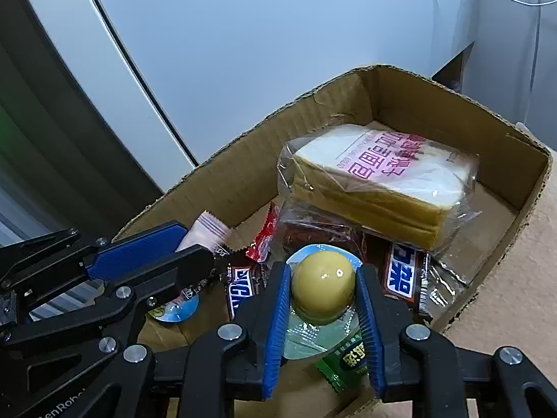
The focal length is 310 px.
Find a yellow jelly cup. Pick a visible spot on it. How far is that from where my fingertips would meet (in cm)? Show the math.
Where the fingertips would meet: at (321, 279), depth ≈ 12.9 cm
Yellow jelly cup: at (321, 287), depth ≈ 10.6 cm
Ahead = object depth − fingertip depth = 10.6 − 12.9 = -2.3 cm
Right of the fingertips ≈ 0.0 cm
Down from the fingertips ≈ -0.4 cm
Distance = √(ahead² + right² + down²) = √((-2.3)² + 0.0² + (-0.4)²) = 2.3 cm
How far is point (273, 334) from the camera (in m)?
0.077
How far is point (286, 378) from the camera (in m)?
0.161
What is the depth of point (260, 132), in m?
0.216
